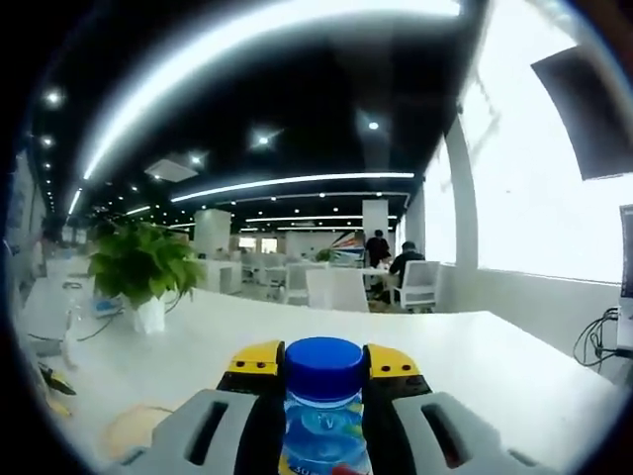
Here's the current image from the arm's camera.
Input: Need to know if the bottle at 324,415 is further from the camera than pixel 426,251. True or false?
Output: False
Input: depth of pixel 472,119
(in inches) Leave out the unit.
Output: 57.6
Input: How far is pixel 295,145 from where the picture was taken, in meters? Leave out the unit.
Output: 2.961
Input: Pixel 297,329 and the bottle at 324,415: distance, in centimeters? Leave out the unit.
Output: 63.7
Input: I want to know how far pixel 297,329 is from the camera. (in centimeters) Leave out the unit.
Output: 67.0
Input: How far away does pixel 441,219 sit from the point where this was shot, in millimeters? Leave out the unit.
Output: 2784
